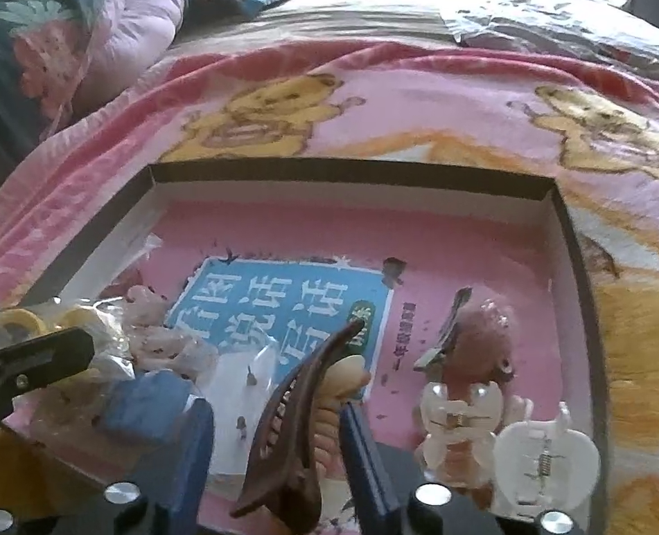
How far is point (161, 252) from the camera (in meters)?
0.285

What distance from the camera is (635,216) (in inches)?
10.22

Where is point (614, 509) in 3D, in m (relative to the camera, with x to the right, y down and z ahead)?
(0.127, 0.097, 0.130)

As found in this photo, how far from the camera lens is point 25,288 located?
0.290 m

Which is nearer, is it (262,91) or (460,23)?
(262,91)

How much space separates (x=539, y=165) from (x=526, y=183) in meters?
0.088

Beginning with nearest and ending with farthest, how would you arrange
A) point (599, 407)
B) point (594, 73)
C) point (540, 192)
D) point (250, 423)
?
point (599, 407) → point (250, 423) → point (540, 192) → point (594, 73)

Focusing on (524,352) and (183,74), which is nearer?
(524,352)

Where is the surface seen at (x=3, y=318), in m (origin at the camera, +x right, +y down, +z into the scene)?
(-0.153, 0.021, 0.156)

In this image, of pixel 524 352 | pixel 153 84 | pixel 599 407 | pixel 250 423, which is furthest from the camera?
pixel 153 84

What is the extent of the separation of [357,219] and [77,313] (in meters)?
0.181

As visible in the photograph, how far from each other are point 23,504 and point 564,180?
419mm

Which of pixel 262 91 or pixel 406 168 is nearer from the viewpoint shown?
pixel 406 168

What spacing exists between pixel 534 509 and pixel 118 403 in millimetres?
168

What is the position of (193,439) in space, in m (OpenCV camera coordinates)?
(-0.032, 0.041, 0.091)

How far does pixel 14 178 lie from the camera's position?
39.3cm

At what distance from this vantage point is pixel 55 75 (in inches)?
16.62

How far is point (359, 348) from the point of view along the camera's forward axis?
8.04 inches

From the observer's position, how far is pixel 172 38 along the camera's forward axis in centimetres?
79.6

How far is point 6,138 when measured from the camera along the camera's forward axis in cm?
38.4

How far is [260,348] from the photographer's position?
20.9 cm

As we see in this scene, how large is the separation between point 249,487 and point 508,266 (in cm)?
18.7

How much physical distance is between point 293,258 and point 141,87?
46.8 centimetres
